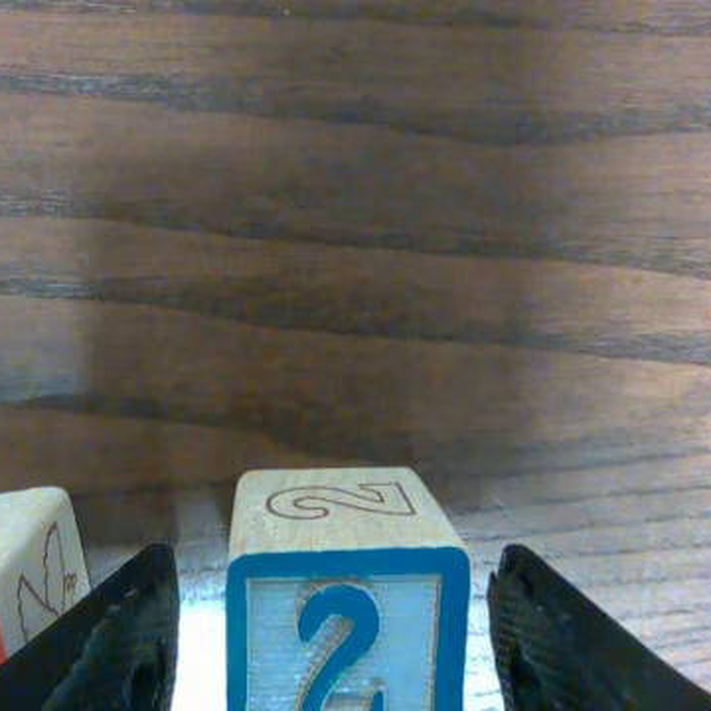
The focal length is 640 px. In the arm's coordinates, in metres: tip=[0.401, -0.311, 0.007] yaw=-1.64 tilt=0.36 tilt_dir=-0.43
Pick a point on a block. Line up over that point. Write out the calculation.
Block: pixel (350, 563)
Spot straight below the gripper: (323, 583)
Offset right in the picture ≈ 0.000 m
Offset up in the picture ≈ 0.011 m
Picture right, in the arm's axes = (cos(yaw), sin(yaw)) = (cos(-1.64), sin(-1.64)) = (-0.069, -0.998)
Picture up, in the arm's axes = (-sin(yaw), cos(yaw)) = (0.998, -0.069)
Move = offset right × picture right + offset up × picture up = 0.000 × (-0.069, -0.998) + 0.011 × (0.998, -0.069) = (0.011, -0.001) m
Goal = tip + move = (0.401, -0.311) + (0.011, -0.001) = (0.412, -0.312) m
Distance to move = √(0.011² + (-0.001)²) = 0.011 m
Lined up to begin with (within 0.02 m)? 0.011 < 0.02, so yes
